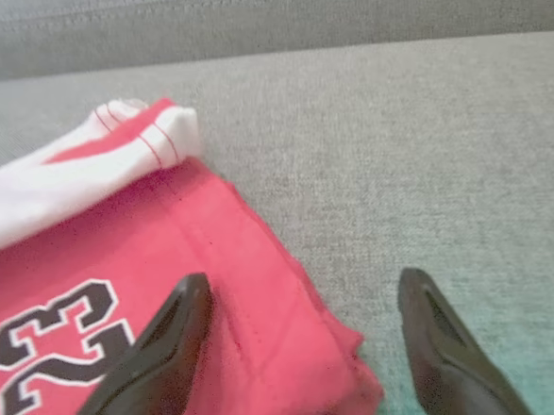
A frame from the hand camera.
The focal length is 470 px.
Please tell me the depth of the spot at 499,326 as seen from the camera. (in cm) The camera is 11.2 centimetres from the spot at 499,326.
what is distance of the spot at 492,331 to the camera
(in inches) 4.4 inches from the camera.
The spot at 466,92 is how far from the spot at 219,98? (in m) The distance is about 0.098 metres.
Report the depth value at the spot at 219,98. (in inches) Looks like 7.8 inches.
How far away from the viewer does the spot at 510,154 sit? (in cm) Around 15.2 centimetres.
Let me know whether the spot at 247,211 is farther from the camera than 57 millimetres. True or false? True
